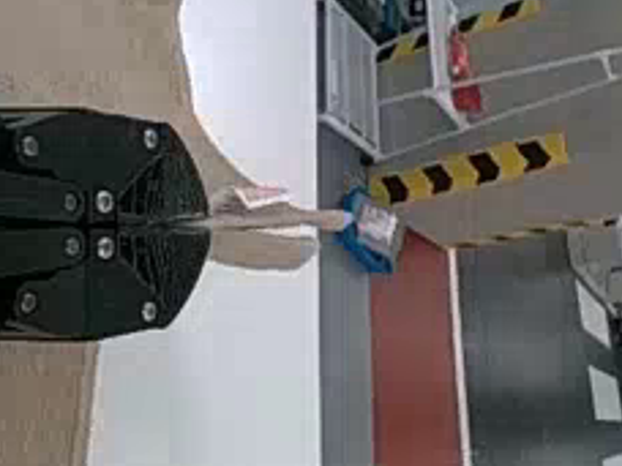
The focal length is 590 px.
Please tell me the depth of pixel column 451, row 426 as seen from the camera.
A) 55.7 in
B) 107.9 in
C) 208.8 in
B)
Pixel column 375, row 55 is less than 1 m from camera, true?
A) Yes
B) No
B)
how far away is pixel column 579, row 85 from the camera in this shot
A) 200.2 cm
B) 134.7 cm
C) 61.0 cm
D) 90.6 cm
A)
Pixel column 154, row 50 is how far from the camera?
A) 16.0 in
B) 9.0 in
A)
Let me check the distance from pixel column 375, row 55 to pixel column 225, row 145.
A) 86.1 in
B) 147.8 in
A)
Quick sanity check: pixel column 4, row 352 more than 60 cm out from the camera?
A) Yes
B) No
B)
